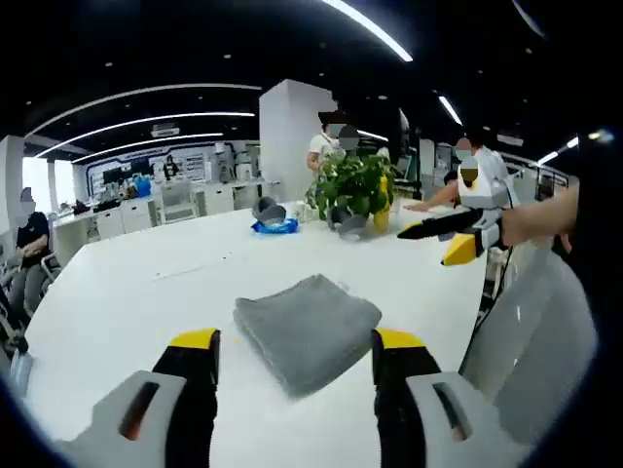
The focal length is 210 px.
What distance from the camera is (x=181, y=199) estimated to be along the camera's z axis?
245.8 centimetres

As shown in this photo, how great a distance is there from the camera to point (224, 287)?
42.2cm

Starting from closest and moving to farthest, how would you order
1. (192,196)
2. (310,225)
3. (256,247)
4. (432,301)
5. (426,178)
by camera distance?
1. (432,301)
2. (256,247)
3. (310,225)
4. (192,196)
5. (426,178)

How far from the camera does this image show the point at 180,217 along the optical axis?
236.4cm

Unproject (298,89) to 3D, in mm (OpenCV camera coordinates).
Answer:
(-105, -2697, 3054)

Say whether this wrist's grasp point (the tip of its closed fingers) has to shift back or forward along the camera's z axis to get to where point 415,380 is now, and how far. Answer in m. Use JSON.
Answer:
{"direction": "back", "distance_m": 0.072}

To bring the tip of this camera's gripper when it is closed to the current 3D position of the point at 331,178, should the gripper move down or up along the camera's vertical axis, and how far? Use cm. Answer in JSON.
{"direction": "up", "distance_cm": 28.8}

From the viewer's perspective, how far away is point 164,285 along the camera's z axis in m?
0.404

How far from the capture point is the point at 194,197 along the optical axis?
2522 millimetres

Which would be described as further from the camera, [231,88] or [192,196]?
[231,88]

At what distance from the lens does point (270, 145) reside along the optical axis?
12.141ft

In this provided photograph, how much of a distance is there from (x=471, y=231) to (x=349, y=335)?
20.4cm

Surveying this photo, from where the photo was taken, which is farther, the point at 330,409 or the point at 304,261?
the point at 304,261

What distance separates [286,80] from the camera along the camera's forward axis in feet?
9.542

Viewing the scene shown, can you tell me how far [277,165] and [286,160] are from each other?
11.42 inches

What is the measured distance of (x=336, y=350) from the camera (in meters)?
0.233

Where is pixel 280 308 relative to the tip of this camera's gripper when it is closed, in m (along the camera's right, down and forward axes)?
(-0.032, 0.057, 0.171)

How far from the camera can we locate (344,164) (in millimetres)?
748

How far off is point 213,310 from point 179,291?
121 mm

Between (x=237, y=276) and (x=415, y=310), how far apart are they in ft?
1.320

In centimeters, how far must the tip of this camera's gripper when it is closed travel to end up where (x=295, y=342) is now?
14.3

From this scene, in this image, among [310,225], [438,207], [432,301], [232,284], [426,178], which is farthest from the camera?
[426,178]

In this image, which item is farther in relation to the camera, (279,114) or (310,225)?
(279,114)

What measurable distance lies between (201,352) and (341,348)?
0.210 m

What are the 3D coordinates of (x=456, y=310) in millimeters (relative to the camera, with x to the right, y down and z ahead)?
(313, 151, 318)

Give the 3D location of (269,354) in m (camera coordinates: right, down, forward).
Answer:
(-0.043, 0.145, 0.223)

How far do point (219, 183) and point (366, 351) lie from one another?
3267 millimetres
